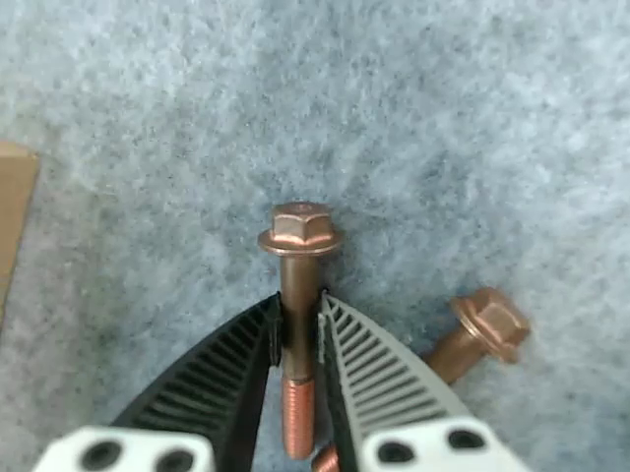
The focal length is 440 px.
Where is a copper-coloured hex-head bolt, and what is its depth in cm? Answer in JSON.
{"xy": [493, 328], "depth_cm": 10.8}
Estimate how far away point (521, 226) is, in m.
0.112
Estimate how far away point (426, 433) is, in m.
0.075
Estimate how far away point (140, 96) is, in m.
0.114
